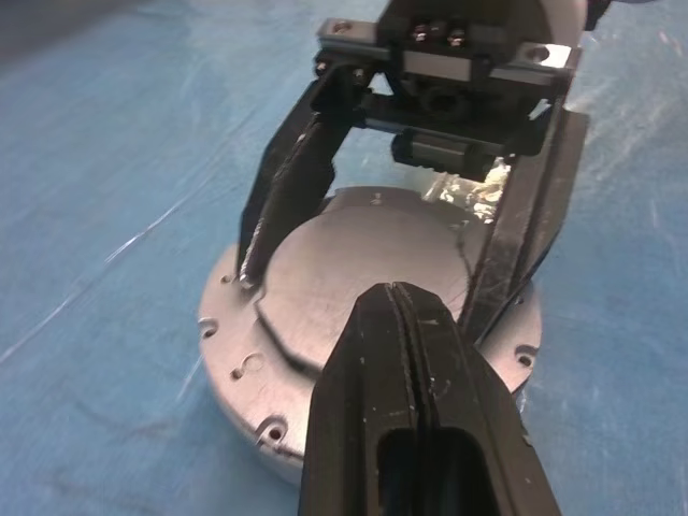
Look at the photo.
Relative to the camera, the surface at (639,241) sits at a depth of 7 inches.
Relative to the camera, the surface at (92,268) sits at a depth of 7 inches.
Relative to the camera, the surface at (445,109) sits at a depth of 5 inches.
